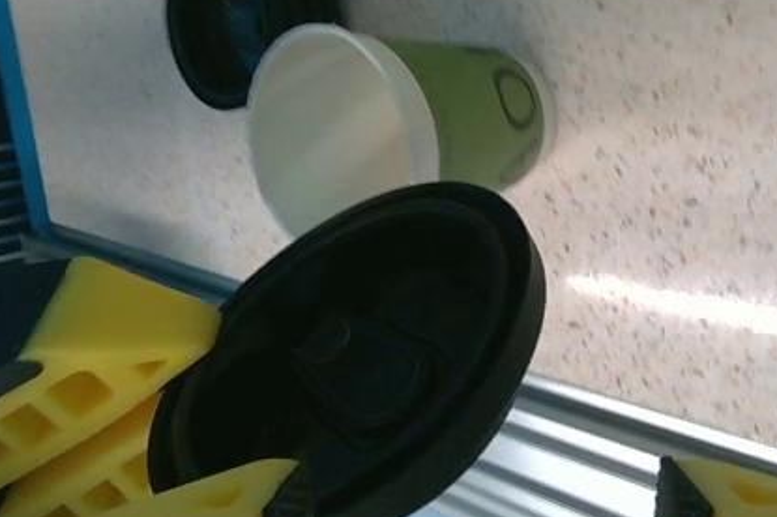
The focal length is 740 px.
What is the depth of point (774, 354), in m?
0.290
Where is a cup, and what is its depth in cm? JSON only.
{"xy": [360, 118], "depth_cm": 32.0}
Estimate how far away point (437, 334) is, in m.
0.154
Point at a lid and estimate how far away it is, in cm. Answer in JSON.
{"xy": [367, 358], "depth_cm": 15.4}
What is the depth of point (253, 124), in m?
0.284
